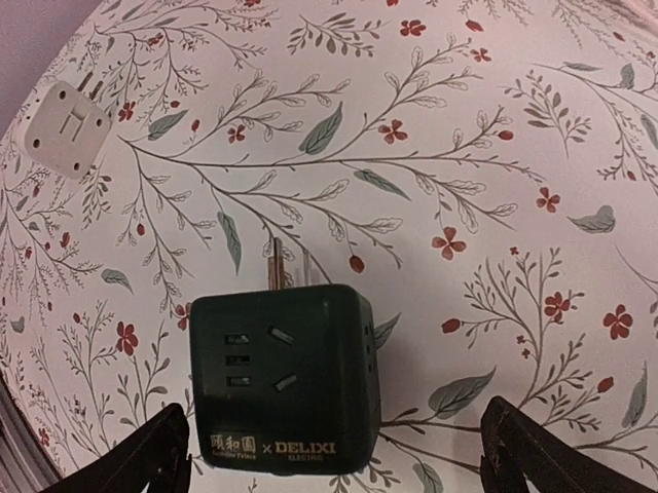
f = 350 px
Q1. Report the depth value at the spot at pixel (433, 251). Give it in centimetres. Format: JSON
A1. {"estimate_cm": 15.0}

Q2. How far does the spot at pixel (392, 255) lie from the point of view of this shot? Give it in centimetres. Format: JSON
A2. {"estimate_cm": 15.3}

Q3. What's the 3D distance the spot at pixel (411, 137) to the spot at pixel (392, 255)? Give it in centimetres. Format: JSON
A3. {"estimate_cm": 6.0}

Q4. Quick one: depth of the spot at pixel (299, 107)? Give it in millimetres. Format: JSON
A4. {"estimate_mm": 183}

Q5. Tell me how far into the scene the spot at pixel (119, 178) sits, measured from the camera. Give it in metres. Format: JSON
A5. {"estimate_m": 0.202}

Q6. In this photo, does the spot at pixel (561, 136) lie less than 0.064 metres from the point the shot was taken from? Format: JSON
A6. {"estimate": false}

